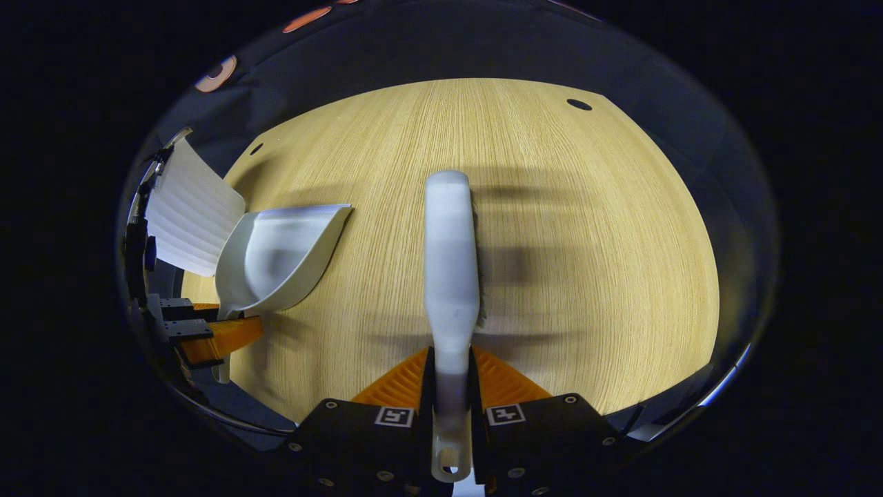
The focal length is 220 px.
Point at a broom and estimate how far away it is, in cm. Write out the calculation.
Location: (451, 262)
Edges: (429, 326), (474, 326)
Apparent size = 474 − 429 = 45 px
Real size ≈ 2.5 cm
Depth = focal length × real size / apparent size = 220 × 2.5 / 45 = 12.2 cm
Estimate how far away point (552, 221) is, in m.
0.182
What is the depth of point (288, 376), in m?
0.156
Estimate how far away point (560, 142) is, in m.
0.218
